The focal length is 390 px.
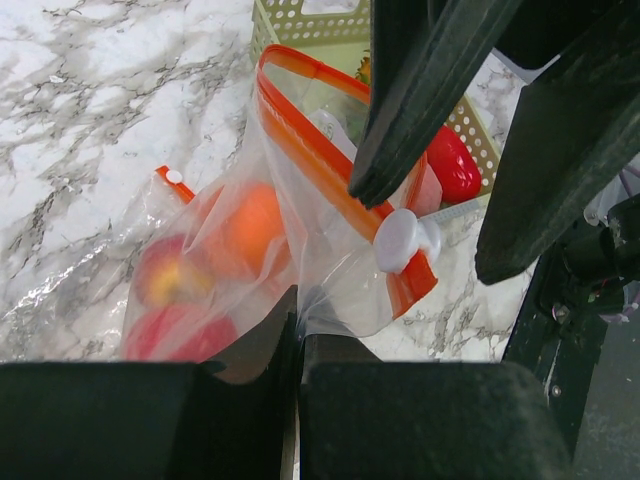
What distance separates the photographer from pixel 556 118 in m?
0.092

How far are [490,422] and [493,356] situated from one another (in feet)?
1.542

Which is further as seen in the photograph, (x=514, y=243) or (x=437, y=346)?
(x=437, y=346)

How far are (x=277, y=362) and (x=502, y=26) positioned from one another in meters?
0.076

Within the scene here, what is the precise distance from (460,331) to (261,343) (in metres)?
0.407

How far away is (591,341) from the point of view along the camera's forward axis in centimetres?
51.0

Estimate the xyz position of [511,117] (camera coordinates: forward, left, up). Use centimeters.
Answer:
(60.5, -29.2, 19.9)

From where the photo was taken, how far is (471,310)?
464mm

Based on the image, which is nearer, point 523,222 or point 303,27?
point 523,222

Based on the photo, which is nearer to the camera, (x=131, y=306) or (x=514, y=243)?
(x=514, y=243)

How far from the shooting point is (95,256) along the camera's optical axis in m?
0.344

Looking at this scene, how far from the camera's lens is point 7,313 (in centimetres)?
30.9

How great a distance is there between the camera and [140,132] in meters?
0.394

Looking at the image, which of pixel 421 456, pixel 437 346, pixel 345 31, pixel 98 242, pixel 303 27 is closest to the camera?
pixel 421 456

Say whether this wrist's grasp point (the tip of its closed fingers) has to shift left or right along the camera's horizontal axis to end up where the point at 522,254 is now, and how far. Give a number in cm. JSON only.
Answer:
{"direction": "right", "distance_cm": 4.9}

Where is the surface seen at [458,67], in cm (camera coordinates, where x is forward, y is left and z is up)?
(7.0, -2.4, 3.2)

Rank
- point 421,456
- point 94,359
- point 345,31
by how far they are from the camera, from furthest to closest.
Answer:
point 345,31
point 94,359
point 421,456

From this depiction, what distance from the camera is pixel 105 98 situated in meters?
0.392

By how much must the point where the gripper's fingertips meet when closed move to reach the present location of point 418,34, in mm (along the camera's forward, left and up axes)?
(-49, -32, 73)

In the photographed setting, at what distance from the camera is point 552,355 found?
1.580ft

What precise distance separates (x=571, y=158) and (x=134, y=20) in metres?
0.497

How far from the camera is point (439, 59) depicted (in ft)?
0.230

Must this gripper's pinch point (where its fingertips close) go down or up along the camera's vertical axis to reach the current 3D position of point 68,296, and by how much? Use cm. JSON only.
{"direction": "down", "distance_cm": 2.5}

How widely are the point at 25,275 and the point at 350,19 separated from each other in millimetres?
450

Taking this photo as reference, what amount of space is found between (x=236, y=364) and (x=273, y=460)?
1.8 cm

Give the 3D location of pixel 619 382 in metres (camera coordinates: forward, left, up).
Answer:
(0.503, -0.384, -0.178)

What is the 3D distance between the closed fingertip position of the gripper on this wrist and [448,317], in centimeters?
34.3
